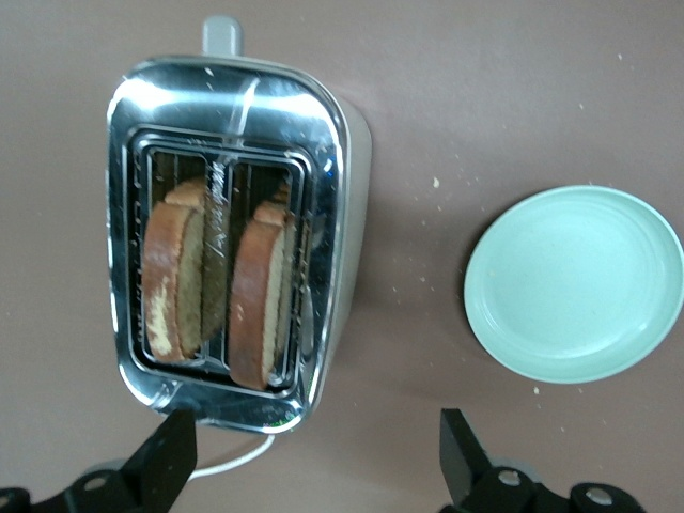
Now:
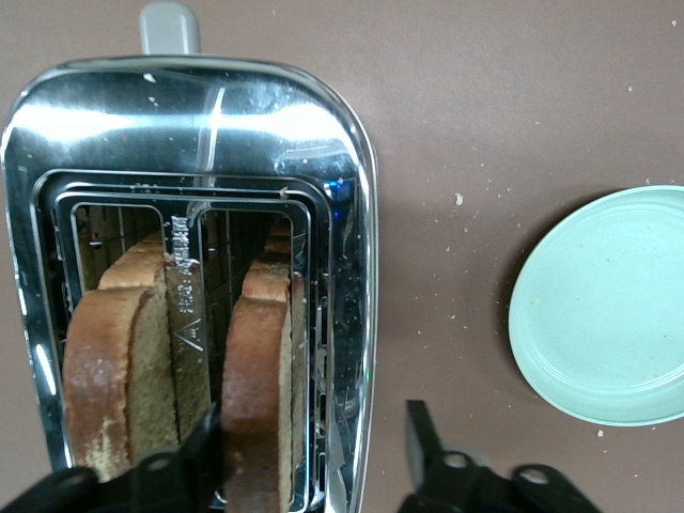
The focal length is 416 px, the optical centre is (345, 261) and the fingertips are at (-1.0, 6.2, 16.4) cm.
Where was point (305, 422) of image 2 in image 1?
[288, 318]
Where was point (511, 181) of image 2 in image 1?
[479, 171]
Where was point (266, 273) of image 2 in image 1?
[271, 207]
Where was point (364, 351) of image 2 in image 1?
[333, 268]
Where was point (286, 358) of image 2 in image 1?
[278, 262]
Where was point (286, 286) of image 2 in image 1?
[283, 217]
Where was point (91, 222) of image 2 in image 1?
[157, 164]
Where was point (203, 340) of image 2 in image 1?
[225, 252]
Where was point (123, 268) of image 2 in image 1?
[179, 193]
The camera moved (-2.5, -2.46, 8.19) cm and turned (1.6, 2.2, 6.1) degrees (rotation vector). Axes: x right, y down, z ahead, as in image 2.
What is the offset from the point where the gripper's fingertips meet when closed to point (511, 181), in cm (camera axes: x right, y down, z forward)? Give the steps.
Match in image 1: (479, 171)
Lens distortion: small
Without the rotation = (479, 171) rotated by (-1.6, -2.2, -6.1) degrees = (451, 171)
Parallax in x = 451 - 511 = -60 px
Pixels from centre = 451 - 345 = 106 px
Depth = (focal length * move right - pixels from centre * move ahead) / parallax = (416 * (-2.5) - 106 * 8.19) / (-60) = (-1040 - 868.14) / (-60) = -1908.14 / (-60) = 31.8 cm
Right of the camera = (x - centre x) * depth / focal length = (511 - 345) * 31.8 / 416 = 12.7 cm
Down from the camera = (y - centre y) * depth / focal length = (181 - 261) * 31.8 / 416 = -6.1 cm
Offset = (right, down, depth) - fingertips = (12.7, -6.1, 31.8) - (-1.0, 6.2, 16.4) = (13.7, -12.3, 15.4) cm
Is that point where the fingertips would close? no
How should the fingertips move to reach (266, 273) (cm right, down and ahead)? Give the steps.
Match in image 1: (271, 207)
Lens distortion: small
Without the rotation = (271, 207) rotated by (-1.6, -2.2, -6.1) degrees = (250, 227)
Parallax in y = 227 - 273 = -46 px
Pixels from centre = 227 - 261 = -34 px
Depth = (focal length * move down - pixels from centre * move ahead) / parallax = (416 * (-2.46) - (-34) * 8.19) / (-46) = (-1023.36 - (-278.46)) / (-46) = -744.9 / (-46) = 16.2 cm
Right of the camera = (x - centre x) * depth / focal length = (266 - 345) * 16.2 / 416 = -3.1 cm
Down from the camera = (y - centre y) * depth / focal length = (273 - 261) * 16.2 / 416 = 0.5 cm
Offset = (right, down, depth) - fingertips = (-3.1, 0.5, 16.2) - (-1.0, 6.2, 16.4) = (-2.1, -5.7, -0.2) cm
Is that point where the fingertips would close? no
